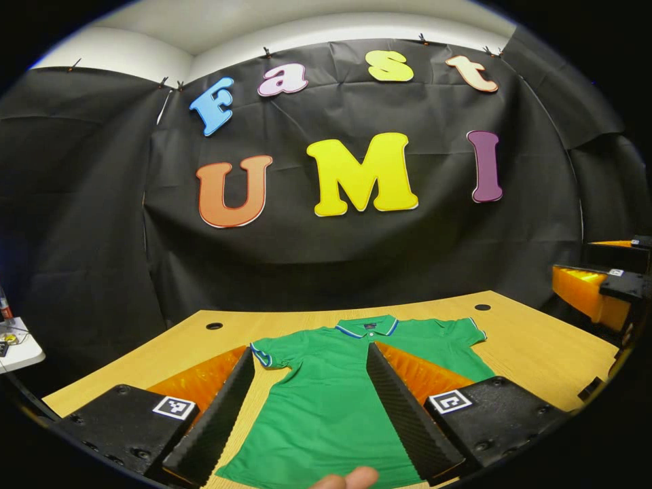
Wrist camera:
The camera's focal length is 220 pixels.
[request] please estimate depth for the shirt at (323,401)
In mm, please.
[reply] 256 millimetres.
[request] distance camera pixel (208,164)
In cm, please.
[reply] 57.0 centimetres.
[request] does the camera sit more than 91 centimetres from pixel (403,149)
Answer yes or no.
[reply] No.
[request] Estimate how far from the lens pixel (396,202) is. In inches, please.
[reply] 22.6 inches.
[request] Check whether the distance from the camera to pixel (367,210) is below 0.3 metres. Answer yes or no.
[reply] No.
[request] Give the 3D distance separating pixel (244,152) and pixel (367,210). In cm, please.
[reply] 41.5 centimetres.
